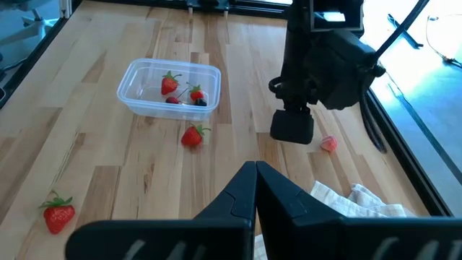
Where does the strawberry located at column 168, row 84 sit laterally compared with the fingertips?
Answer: Left 142 mm.
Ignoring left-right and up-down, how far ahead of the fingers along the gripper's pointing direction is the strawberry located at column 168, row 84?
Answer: Approximately 378 mm.
